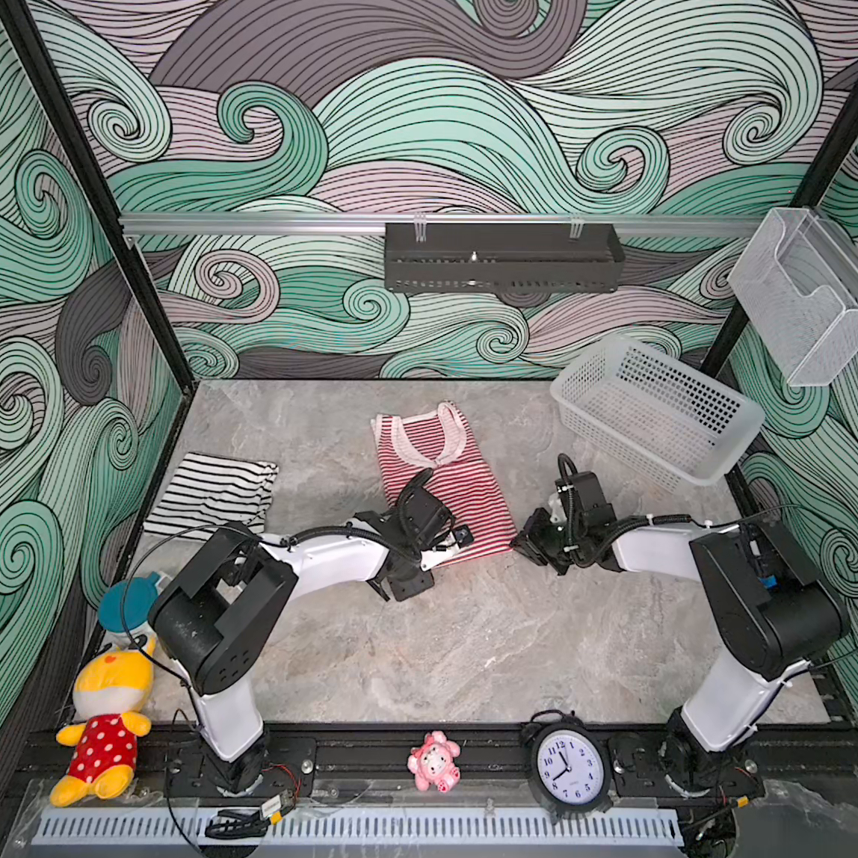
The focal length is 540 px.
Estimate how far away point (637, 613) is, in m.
0.894
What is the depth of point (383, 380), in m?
1.267
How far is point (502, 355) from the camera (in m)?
1.231
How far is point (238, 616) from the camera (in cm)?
47.2
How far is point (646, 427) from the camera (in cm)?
114.2
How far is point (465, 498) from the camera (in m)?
1.008
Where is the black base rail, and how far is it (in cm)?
(297, 762), 74.8 cm
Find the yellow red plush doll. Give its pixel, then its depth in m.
(122, 669), 0.763 m
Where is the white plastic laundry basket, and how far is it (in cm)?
(669, 416), 115.8 cm
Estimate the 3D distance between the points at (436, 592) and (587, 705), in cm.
28.3
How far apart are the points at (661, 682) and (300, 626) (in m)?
0.566
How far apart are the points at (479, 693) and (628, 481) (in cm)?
49.9
